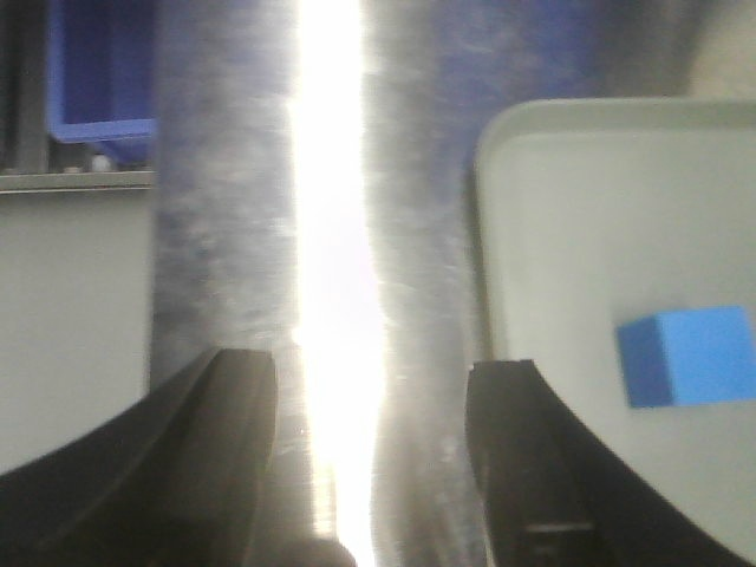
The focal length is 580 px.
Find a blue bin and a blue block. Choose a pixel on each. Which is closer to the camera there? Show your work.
Blue bin: pixel (100, 41), depth ≈ 82.5 cm
Blue block: pixel (689, 357), depth ≈ 21.9 cm
Depths: 21.9 < 82.5
Closer: blue block
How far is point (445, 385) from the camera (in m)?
0.25
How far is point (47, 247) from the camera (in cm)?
104.3
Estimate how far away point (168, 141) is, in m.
0.27
